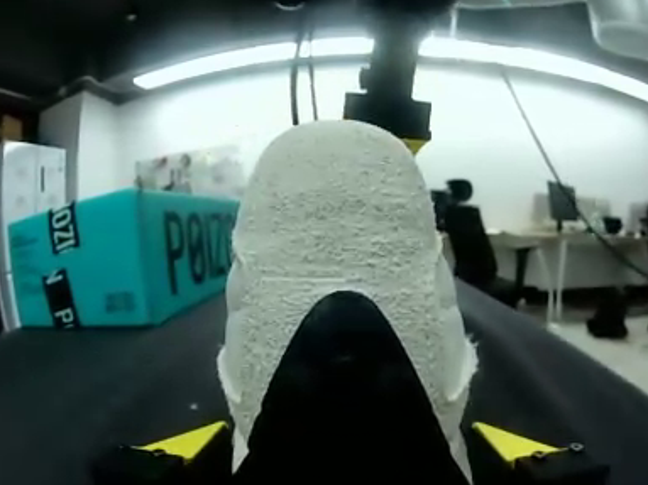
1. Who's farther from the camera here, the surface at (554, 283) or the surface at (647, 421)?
surface at (554, 283)
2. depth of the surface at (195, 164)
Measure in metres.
3.36
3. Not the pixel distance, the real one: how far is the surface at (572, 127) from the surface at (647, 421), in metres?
4.03
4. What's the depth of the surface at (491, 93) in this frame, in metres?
3.10
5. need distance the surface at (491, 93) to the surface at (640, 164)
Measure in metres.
2.05
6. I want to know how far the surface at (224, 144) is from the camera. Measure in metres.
3.36
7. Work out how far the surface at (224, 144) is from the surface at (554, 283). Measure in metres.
3.48
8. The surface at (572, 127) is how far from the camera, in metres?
3.00
